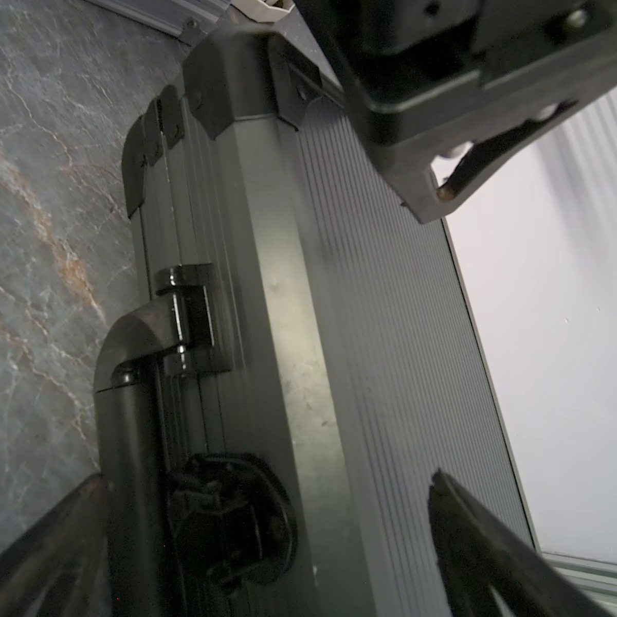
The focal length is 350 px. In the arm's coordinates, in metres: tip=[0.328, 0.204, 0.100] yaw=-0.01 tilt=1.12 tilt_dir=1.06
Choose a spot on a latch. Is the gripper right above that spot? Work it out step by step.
Latch: at (229, 522)
Going straight down, the gripper lands at: (257, 498)
Offset right in the image ≈ -0.001 m
Offset up in the image ≈ -0.006 m
Image right, in the arm's axes = (cos(yaw), sin(yaw)) = (cos(-0.01), sin(-0.01)) = (1.000, -0.010)
Image up, in the arm's axes = (-sin(yaw), cos(yaw)) = (0.010, 1.000)
Move = offset right × image right + offset up × image up = -0.001 × (1.000, -0.010) + (-0.006) × (0.010, 1.000) = (-0.001, -0.006) m
New position = tip + move = (0.328, 0.204) + (-0.001, -0.006) = (0.327, 0.198) m
Length of the move = √((-0.001)² + (-0.006)²) = 0.006 m
Lined up (within 0.02 m)? 0.006 < 0.02, so yes
